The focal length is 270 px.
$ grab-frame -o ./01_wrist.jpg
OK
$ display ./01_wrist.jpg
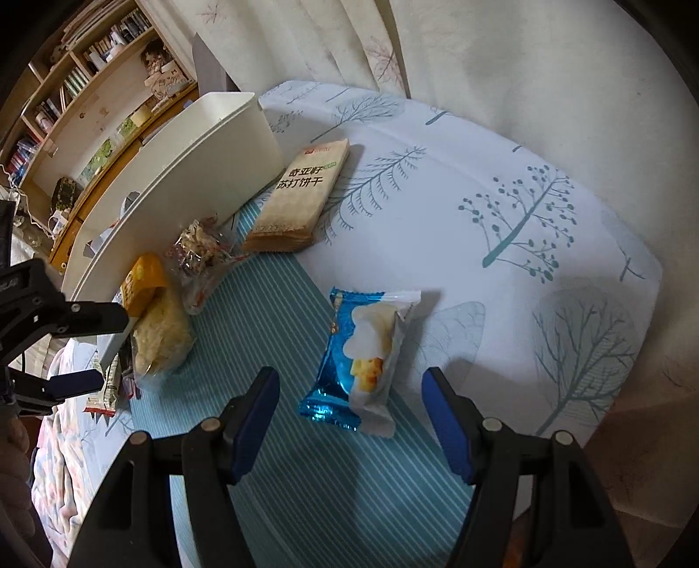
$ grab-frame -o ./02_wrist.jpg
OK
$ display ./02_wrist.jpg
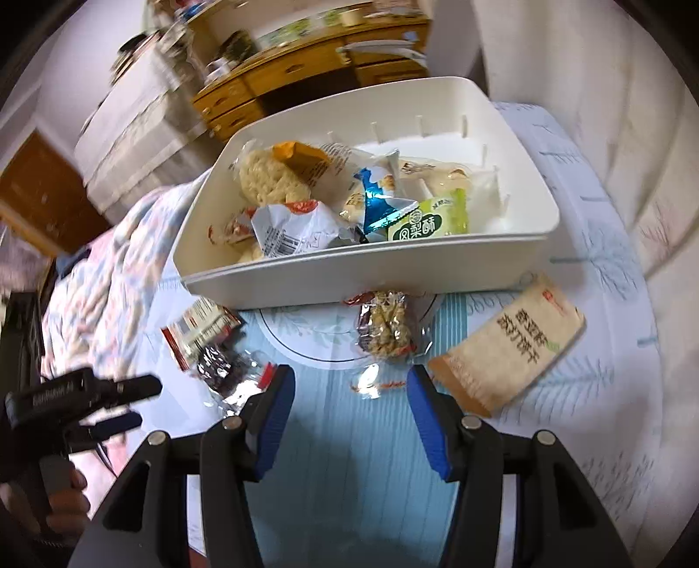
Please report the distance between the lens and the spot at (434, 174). 221mm.
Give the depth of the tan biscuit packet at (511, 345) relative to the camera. 170mm.
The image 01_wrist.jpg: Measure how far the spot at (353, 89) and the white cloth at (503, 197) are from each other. 284mm.
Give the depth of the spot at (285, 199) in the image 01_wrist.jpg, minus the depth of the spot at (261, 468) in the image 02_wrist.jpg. 136mm.
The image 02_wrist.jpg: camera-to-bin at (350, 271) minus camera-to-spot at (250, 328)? -87mm.
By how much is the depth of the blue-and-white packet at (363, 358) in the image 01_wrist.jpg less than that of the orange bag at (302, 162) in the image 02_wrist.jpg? 130mm.
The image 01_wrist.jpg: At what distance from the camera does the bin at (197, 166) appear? 172mm.
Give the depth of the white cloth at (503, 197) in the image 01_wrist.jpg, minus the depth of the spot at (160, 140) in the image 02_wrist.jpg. -840mm.
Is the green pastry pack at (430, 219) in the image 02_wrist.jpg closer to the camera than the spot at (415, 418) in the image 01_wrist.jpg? No.
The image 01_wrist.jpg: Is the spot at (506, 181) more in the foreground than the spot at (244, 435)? No.
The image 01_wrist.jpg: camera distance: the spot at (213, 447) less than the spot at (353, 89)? Yes.
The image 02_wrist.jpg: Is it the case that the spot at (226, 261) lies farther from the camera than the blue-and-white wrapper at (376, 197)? Yes.
